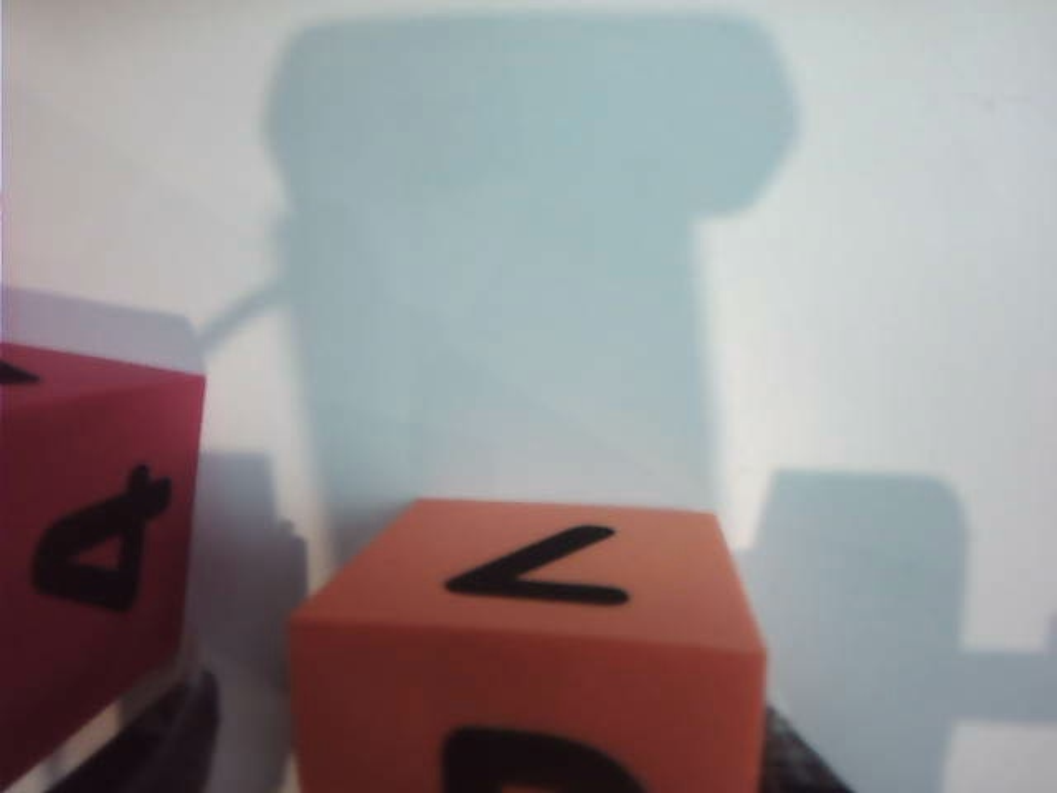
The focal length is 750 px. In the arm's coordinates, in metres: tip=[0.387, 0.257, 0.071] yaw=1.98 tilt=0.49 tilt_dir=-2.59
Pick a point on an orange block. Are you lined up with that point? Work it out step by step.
Orange block: pixel (529, 646)
Where the gripper would land: (467, 686)
Offset right in the picture ≈ 0.010 m
Offset up in the picture ≈ 0.014 m
Picture right, in the arm's axes = (cos(yaw), sin(yaw)) = (cos(1.98), sin(1.98)) = (-0.398, 0.917)
Picture up, in the arm's axes = (-sin(yaw), cos(yaw)) = (-0.917, -0.398)
Move = offset right · picture right + offset up · picture up = 0.010 · (-0.398, 0.917) + 0.014 · (-0.917, -0.398) = (-0.017, 0.004) m
Target = tip + move = (0.387, 0.257) + (-0.017, 0.004) = (0.370, 0.261) m
Length of the move = √((-0.017)² + 0.004²) = 0.017 m
Lined up (within 0.02 m)? 0.017 < 0.02, so yes
